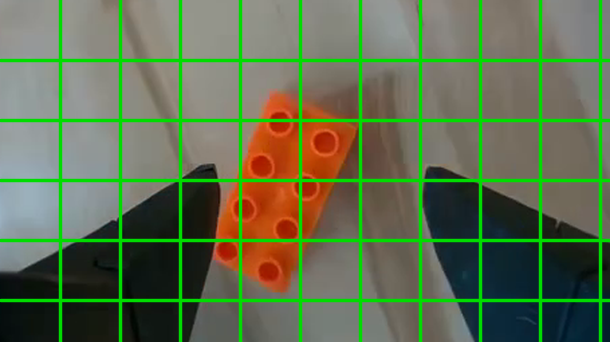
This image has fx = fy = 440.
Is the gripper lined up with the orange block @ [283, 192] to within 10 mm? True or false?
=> false
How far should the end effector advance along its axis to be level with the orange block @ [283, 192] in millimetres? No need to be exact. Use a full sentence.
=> Counting only the direction the gripper points, the orange block @ [283, 192] is ahead of the jaw tips by 29 mm.
